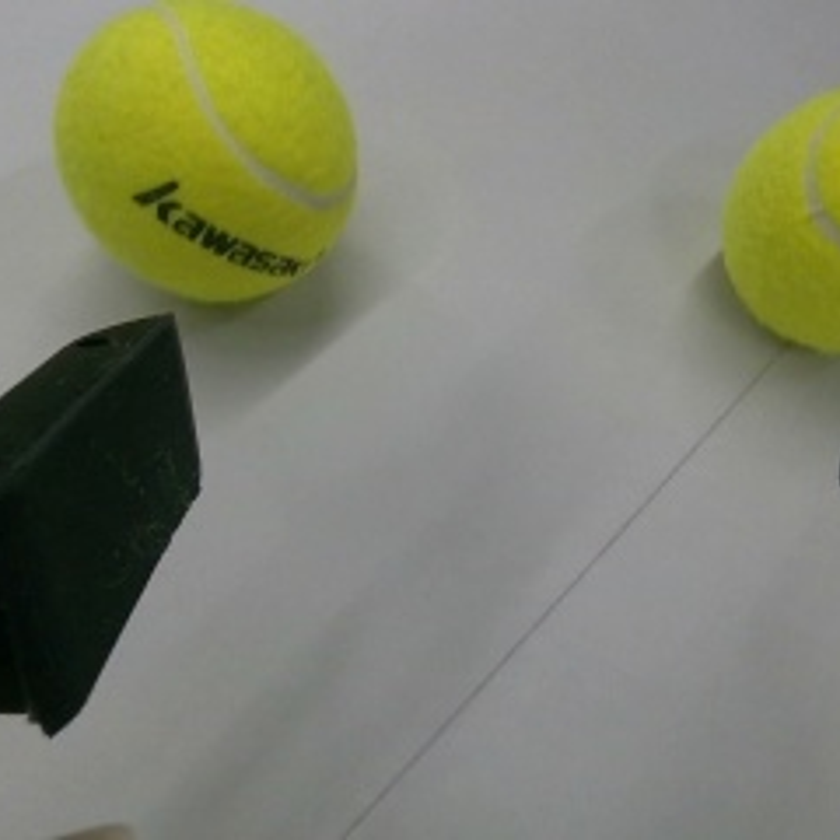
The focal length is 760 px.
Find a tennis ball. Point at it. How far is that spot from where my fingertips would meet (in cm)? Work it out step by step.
Where the fingertips would meet: pixel (505, 387), depth ≈ 10.8 cm
Tennis ball: pixel (201, 113), depth ≈ 14.7 cm
Forward = object depth - fingertip depth = 14.7 - 10.8 = 3.9 cm
Right of the fingertips ≈ -5.7 cm
Down from the fingertips ≈ -5.5 cm
Distance = √(forward² + right² + down²) = √(3.9² + (-5.7)² + (-5.5)²) = 8.8 cm
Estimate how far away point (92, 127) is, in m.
0.15
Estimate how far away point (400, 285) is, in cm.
20.7
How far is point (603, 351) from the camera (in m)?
0.20
